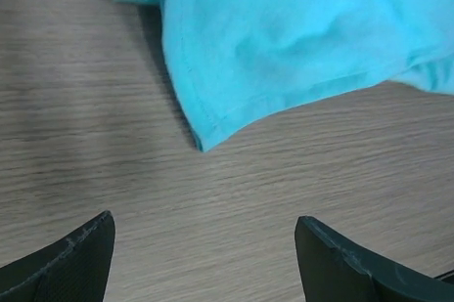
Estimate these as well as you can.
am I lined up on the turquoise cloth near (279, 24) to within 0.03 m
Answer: Nope
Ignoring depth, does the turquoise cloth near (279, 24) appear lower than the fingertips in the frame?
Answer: Nope
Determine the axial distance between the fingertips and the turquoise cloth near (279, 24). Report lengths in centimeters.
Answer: 10
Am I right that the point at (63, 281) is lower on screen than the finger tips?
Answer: Yep
